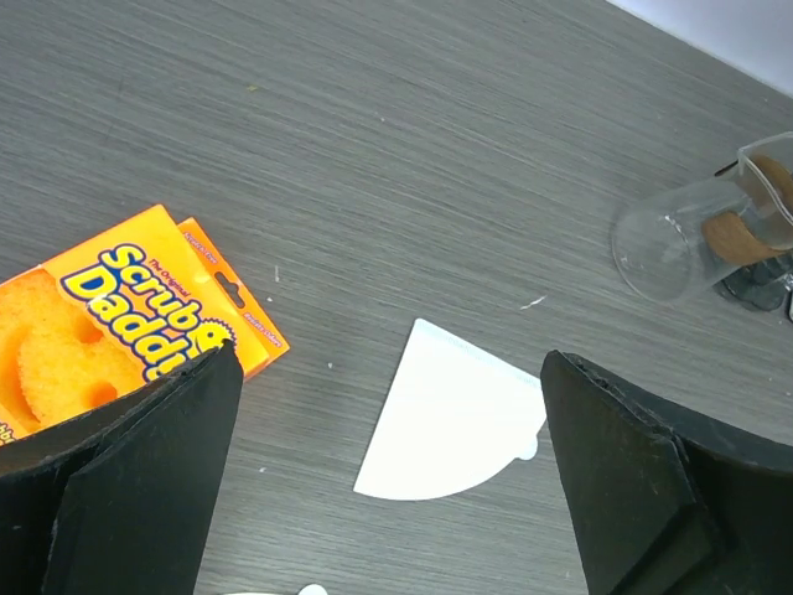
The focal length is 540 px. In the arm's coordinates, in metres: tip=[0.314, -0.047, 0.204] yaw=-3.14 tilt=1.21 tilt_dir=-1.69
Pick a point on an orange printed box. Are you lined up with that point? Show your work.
Orange printed box: at (86, 327)
Going straight down, the gripper lands at: (294, 423)
Gap right in the image ≈ -0.111 m
Gap up in the image ≈ 0.038 m
Image right, in the arm's axes = (cos(yaw), sin(yaw)) = (cos(-3.14), sin(-3.14)) = (-1.000, -0.002)
Image up, in the arm's axes = (-sin(yaw), cos(yaw)) = (0.002, -1.000)
Move = gap right · image right + gap up · image up = -0.111 · (-1.000, -0.002) + 0.038 · (0.002, -1.000) = (0.111, -0.038) m
New position = tip + move = (0.314, -0.047) + (0.111, -0.038) = (0.425, -0.085) m
Distance to move = √(0.111² + (-0.038)²) = 0.117 m
Lined up (within 0.02 m)? 0.117 ≥ 0.02, so no
